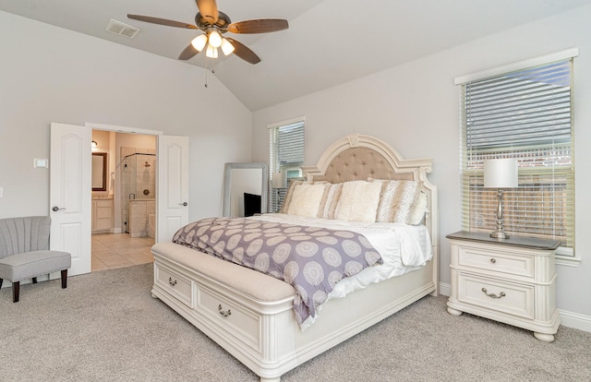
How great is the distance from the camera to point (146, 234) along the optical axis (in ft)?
24.1

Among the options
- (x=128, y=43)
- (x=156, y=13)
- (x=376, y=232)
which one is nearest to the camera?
(x=376, y=232)

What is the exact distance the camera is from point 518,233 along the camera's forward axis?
2850 mm

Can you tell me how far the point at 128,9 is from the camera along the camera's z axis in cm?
357

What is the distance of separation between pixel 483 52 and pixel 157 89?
14.7 feet

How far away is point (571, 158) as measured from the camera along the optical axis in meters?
2.57

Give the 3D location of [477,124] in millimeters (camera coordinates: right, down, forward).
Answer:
(1854, -681, 3102)

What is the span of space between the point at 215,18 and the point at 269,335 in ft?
7.97

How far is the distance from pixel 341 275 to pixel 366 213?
4.45 feet

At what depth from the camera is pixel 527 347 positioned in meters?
2.18

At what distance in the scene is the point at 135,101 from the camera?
183 inches

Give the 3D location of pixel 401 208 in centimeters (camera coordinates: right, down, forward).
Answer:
(108, 17, 312)

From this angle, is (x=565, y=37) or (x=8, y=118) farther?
(x=8, y=118)

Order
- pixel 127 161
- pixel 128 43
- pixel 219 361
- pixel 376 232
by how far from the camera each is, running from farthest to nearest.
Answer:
pixel 127 161, pixel 128 43, pixel 376 232, pixel 219 361

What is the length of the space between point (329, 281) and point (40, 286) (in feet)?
12.0

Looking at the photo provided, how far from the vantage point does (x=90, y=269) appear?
4195 millimetres

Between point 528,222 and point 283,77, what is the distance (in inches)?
145

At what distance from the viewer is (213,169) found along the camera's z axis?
556 centimetres

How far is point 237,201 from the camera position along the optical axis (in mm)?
5582

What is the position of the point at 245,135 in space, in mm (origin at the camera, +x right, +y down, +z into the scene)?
(-990, -1099, 6004)

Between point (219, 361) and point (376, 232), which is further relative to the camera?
point (376, 232)

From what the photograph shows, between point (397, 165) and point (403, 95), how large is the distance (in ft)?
2.82

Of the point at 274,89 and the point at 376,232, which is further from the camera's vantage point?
the point at 274,89
